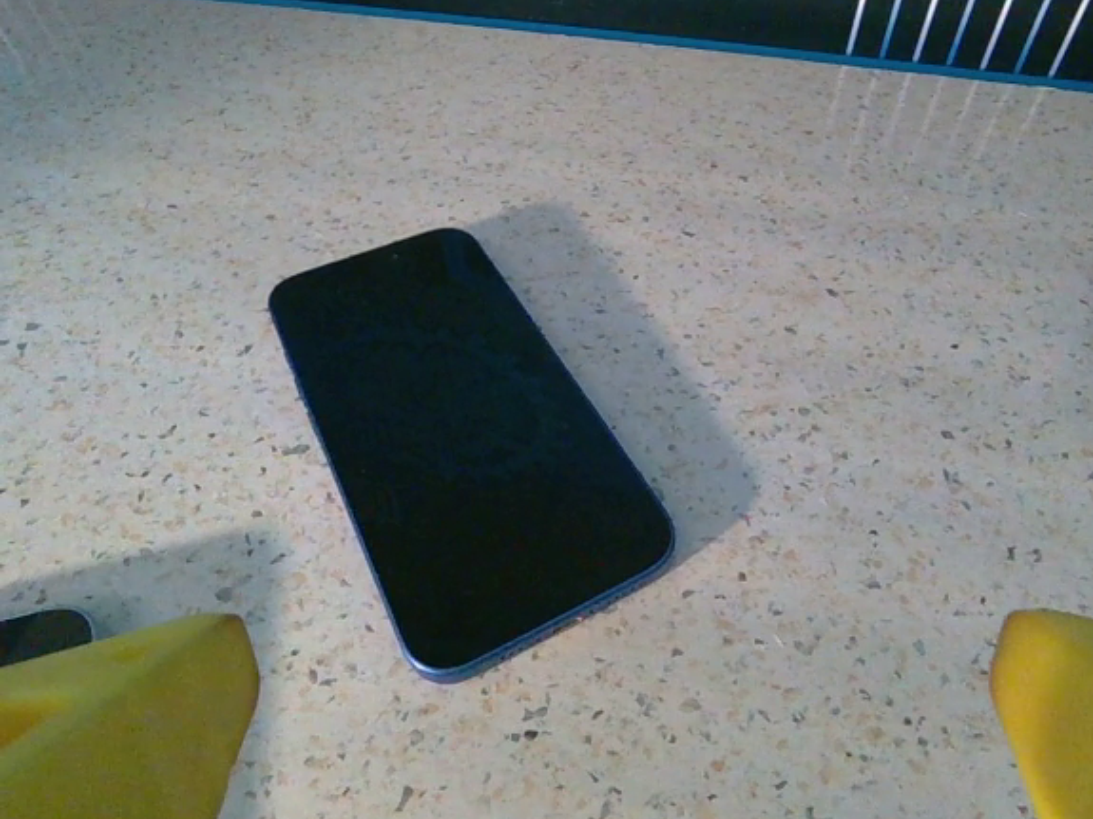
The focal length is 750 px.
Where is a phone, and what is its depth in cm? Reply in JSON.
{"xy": [504, 515], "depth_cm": 18.7}
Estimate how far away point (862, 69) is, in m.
0.387
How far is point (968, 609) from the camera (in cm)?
18.3
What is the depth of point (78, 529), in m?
0.189
